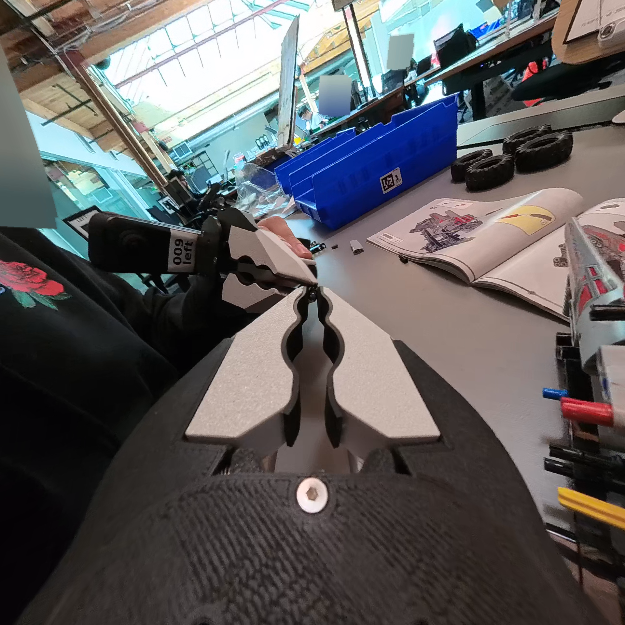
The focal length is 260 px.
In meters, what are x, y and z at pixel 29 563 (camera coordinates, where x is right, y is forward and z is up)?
(-0.143, 0.132, -0.127)

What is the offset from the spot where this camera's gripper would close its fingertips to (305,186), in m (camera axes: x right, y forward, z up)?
(-0.016, 0.472, 0.287)

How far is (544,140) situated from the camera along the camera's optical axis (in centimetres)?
34.1

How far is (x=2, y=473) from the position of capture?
0.140m

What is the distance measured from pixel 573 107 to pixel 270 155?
135.1 cm

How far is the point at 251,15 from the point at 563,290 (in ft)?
23.379

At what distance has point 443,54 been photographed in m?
3.350

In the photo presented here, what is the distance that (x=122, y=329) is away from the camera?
28.7cm

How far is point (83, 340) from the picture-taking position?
0.231 m

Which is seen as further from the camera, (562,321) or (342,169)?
(342,169)

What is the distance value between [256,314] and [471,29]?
20.770ft

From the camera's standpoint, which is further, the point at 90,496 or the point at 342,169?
the point at 342,169

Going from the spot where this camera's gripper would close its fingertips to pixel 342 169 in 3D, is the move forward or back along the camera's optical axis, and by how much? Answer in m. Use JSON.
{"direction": "forward", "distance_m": 0.283}

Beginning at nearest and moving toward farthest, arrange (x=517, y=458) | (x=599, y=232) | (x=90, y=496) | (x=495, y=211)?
(x=517, y=458)
(x=90, y=496)
(x=599, y=232)
(x=495, y=211)

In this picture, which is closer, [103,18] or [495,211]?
[495,211]

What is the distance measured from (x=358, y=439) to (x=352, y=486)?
0.019 m

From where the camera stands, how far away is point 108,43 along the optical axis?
139.65 inches

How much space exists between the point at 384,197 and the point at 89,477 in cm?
53.1

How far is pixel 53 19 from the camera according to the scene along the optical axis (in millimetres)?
3196

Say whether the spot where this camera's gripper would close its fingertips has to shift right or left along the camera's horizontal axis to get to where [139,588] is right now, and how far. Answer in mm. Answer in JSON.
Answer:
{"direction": "left", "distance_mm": 26}

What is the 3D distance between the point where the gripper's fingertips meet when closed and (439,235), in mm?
229

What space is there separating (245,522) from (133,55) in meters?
6.661

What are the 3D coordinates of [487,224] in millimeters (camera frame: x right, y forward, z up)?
(171, 256, 86)

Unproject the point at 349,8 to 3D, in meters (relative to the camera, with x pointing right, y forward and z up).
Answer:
(0.508, 3.573, 4.140)

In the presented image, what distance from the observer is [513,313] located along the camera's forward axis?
0.629 feet

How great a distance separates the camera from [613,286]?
86mm

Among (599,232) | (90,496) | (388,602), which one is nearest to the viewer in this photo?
(388,602)
